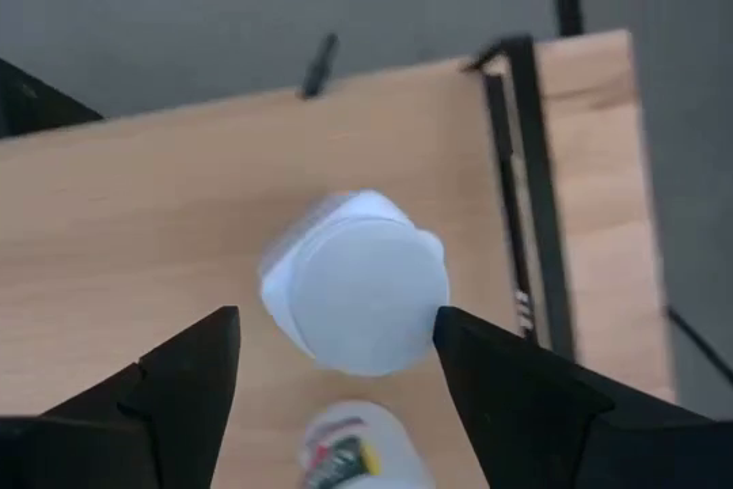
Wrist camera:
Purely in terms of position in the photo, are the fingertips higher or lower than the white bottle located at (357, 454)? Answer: higher
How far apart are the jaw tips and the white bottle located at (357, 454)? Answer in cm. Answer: 7.1
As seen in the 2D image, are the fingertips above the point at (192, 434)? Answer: yes
